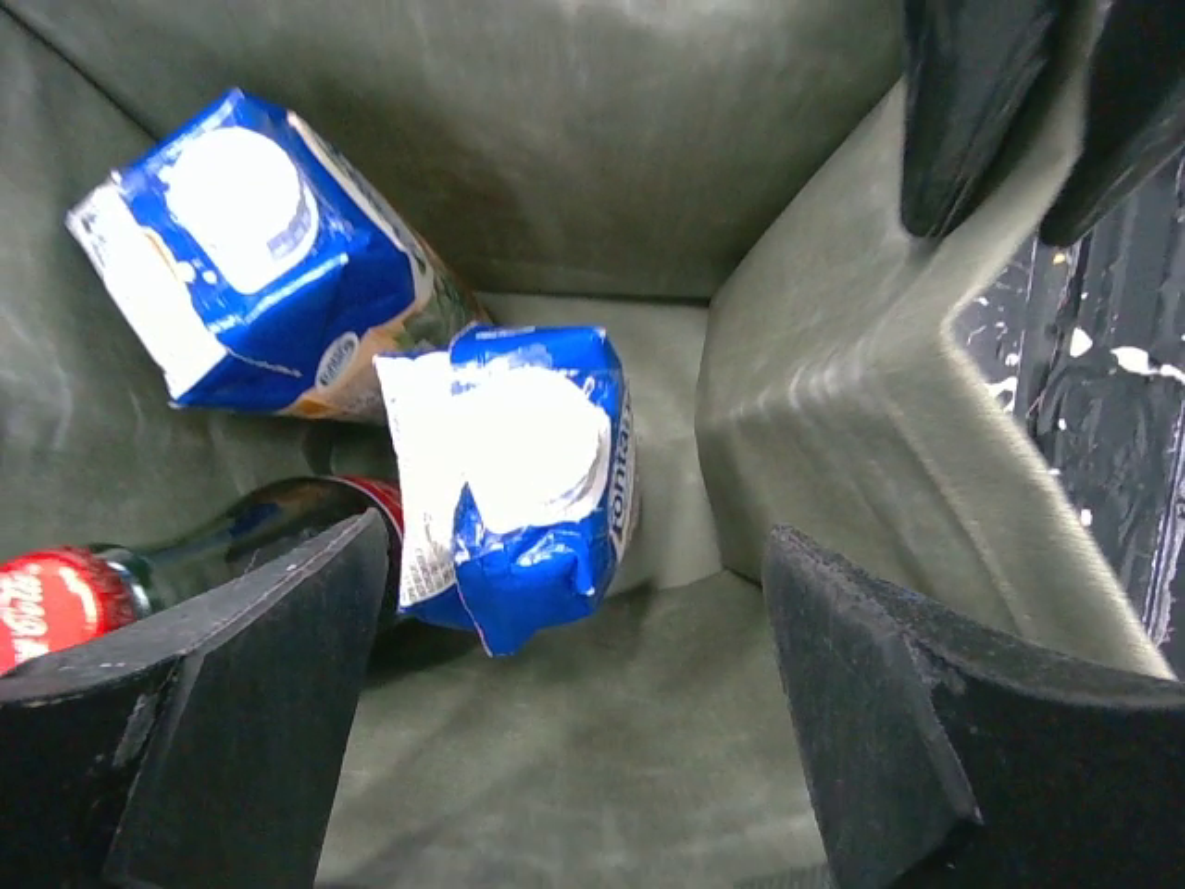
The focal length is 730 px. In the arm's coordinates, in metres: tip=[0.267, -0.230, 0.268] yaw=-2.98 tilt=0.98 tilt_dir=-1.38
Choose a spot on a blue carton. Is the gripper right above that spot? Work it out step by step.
Blue carton: pixel (528, 473)
Going straight down, the gripper lands at: (575, 539)
Error right in the image ≈ -0.010 m
Error up in the image ≈ 0.015 m
Image right, in the arm's axes = (cos(yaw), sin(yaw)) = (cos(-2.98), sin(-2.98)) = (-0.987, -0.161)
Image up, in the arm's axes = (-sin(yaw), cos(yaw)) = (0.161, -0.987)
Move = error right × image right + error up × image up = -0.010 × (-0.987, -0.161) + 0.015 × (0.161, -0.987) = (0.012, -0.013) m
Goal = tip + move = (0.267, -0.230) + (0.012, -0.013) = (0.279, -0.243) m
Distance to move = √(0.012² + (-0.013)²) = 0.018 m
Lined up (within 0.02 m)? 0.018 < 0.02, so yes
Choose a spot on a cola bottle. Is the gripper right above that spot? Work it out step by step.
Cola bottle: pixel (260, 528)
Going straight down, the gripper lands at: (575, 539)
Error right in the image ≈ -0.090 m
Error up in the image ≈ 0.002 m
Image right, in the arm's axes = (cos(yaw), sin(yaw)) = (cos(-2.98), sin(-2.98)) = (-0.987, -0.161)
Image up, in the arm's axes = (-sin(yaw), cos(yaw)) = (0.161, -0.987)
Move = error right × image right + error up × image up = -0.090 × (-0.987, -0.161) + 0.002 × (0.161, -0.987) = (0.089, 0.013) m
Goal = tip + move = (0.267, -0.230) + (0.089, 0.013) = (0.356, -0.217) m
Distance to move = √(0.089² + 0.013²) = 0.090 m
Lined up (within 0.02 m)? 0.090 ≥ 0.02, so no
